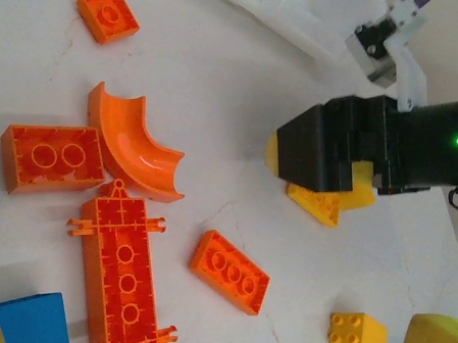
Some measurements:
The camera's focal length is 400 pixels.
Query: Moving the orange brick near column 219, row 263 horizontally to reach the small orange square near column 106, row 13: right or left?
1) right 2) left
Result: 2
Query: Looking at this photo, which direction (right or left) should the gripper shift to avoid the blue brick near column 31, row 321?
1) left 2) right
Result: 2
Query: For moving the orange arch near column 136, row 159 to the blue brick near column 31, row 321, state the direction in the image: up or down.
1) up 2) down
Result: 2
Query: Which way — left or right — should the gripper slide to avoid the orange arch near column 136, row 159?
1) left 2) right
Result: 2
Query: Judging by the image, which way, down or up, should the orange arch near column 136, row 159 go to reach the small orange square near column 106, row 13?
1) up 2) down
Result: 1
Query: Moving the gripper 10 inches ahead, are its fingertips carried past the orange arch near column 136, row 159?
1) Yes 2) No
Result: 1
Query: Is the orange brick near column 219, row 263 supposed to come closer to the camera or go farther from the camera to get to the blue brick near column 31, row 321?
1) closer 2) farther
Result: 1
